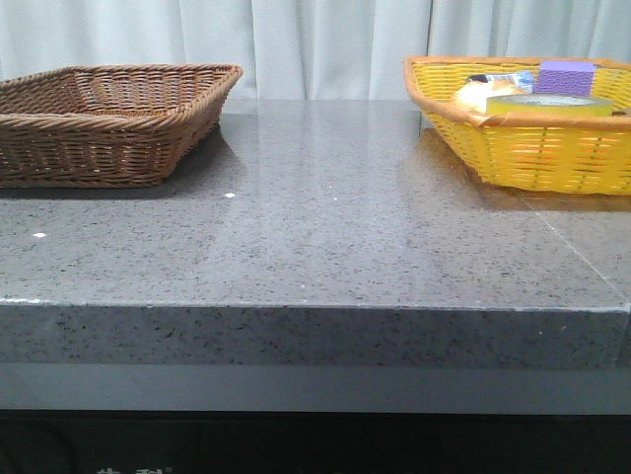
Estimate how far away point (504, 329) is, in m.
0.25
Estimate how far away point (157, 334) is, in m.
0.26
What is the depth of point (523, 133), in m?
0.34
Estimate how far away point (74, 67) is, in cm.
82.3
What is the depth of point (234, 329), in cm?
25.7
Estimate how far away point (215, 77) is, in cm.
65.7
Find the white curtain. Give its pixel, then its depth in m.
(282, 49), 0.799 m
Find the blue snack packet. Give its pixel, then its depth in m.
(523, 81), 0.634 m
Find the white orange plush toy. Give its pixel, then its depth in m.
(472, 95), 0.583 m
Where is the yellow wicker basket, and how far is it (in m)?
(579, 152), 0.344 m
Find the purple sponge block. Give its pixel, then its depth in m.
(551, 77), 0.592 m
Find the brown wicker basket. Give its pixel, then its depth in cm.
(72, 125), 35.2 cm
